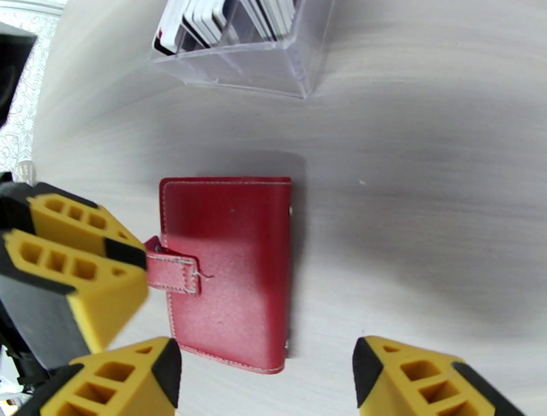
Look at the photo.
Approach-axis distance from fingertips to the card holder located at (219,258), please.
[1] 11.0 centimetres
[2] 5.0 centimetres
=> [2]
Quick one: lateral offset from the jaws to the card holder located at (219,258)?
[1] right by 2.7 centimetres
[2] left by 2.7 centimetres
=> [2]
